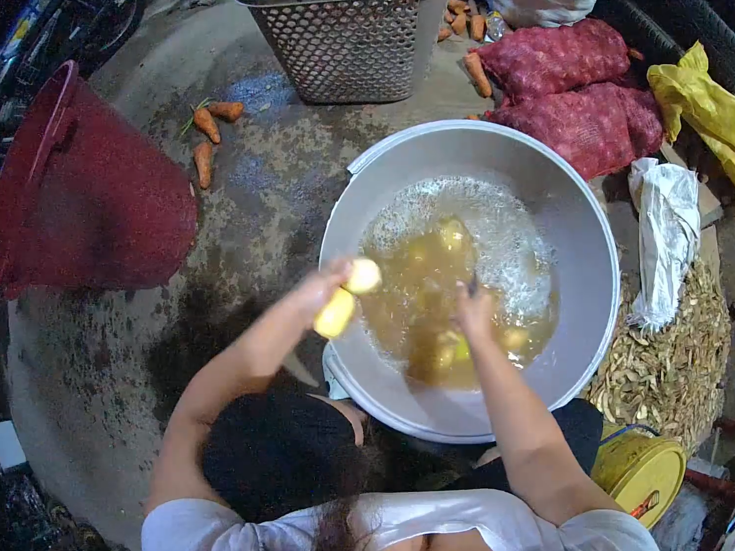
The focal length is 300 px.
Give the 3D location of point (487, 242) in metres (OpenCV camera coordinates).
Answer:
(0.254, -0.072, 0.607)

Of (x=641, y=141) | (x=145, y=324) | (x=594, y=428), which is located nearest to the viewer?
(x=594, y=428)

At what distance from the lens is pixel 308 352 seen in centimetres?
65.9

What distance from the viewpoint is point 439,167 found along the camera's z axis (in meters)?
0.651

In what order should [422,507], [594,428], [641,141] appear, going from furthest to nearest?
[641,141], [594,428], [422,507]

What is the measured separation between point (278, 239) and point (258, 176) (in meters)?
0.188

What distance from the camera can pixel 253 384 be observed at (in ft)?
1.019

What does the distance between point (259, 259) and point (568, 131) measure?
80.3 centimetres

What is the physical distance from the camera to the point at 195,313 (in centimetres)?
70.0

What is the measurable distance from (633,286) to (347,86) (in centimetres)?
92.3

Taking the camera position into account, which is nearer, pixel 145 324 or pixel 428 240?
pixel 428 240

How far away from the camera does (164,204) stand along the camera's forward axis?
753mm

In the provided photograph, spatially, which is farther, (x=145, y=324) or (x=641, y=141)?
(x=145, y=324)

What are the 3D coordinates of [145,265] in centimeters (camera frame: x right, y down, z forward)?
(-68.0, -3.0, 74.2)

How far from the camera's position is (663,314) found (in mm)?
477

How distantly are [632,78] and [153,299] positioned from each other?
1.640 meters

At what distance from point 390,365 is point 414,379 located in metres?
0.055

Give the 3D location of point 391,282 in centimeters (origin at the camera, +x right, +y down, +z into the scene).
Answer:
(4.8, 1.4, 61.2)

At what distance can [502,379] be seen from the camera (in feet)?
1.216

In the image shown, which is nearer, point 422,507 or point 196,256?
point 422,507

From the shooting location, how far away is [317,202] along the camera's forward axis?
0.704 m

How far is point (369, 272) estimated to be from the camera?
16.83 inches

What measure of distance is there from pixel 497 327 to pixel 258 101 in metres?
0.885
